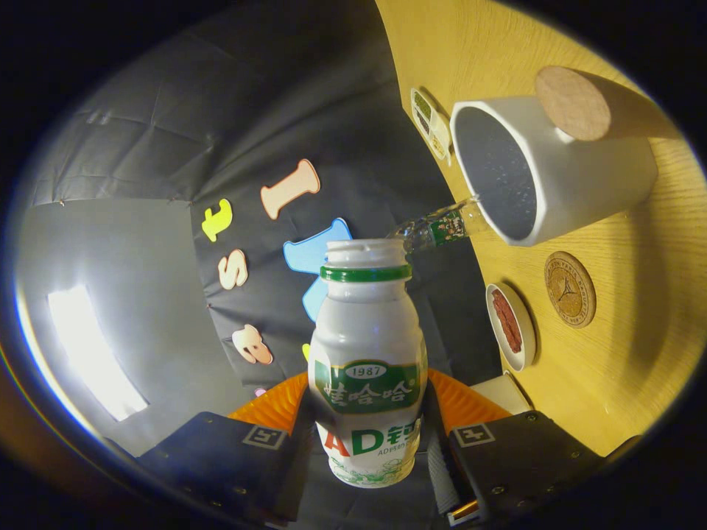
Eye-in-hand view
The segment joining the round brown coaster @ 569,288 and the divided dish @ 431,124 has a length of 38.9 centimeters.
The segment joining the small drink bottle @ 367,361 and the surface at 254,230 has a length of 104.4 centimeters.
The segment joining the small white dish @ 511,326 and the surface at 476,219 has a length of 19.2 centimeters.
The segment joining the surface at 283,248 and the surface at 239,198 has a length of 40.3 centimeters.
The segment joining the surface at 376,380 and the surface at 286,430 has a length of 4.3 centimeters.
